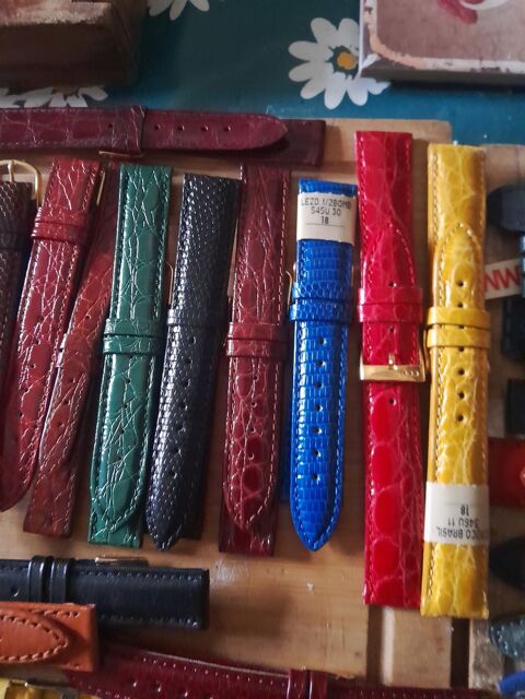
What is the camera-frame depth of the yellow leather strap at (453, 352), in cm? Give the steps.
Opposite edges: (457, 145), (453, 616)
Actual span across the line of sight ≈ 14.5 cm
Apparent span = sqrt((457 - 453)^2 + (616 - 145)^2) = 471 px
Focal length ≈ 530 px
Depth = focal length * actual span / apparent span = 530 * 14.5 / 471 = 16.3 cm
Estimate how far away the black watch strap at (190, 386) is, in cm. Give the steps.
Opposite edges: (212, 175), (167, 550)
Actual span across the line of sight ≈ 11.6 cm
Apparent span = sqrt((212 - 167)^2 + (550 - 175)^2) = 378 px
Depth = focal length * actual span / apparent span = 530 * 11.6 / 378 = 16.3 cm
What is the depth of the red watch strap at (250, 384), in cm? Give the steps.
Opposite edges: (262, 166), (247, 556)
Actual span across the line of sight ≈ 12.1 cm
Apparent span = sqrt((262 - 247)^2 + (556 - 166)^2) = 390 px
Depth = focal length * actual span / apparent span = 530 * 12.1 / 390 = 16.4 cm
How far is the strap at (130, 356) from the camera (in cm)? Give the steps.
Opposite edges: (150, 164), (112, 545)
Actual span across the line of sight ≈ 11.8 cm
Apparent span = sqrt((150 - 112)^2 + (545 - 164)^2) = 383 px
Depth = focal length * actual span / apparent span = 530 * 11.8 / 383 = 16.3 cm
